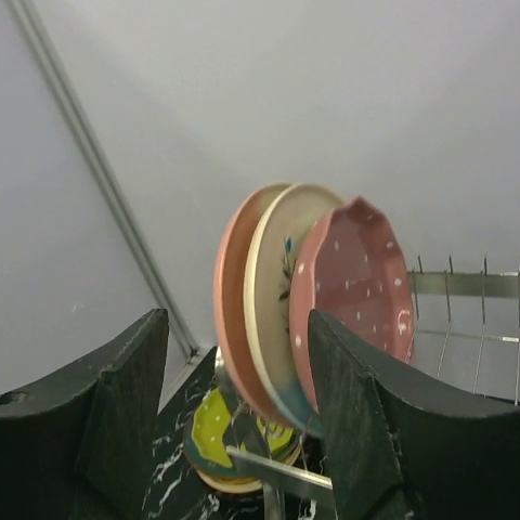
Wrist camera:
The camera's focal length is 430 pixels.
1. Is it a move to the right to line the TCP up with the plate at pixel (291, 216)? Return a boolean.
true
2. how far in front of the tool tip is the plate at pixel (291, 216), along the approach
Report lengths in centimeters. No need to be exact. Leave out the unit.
16
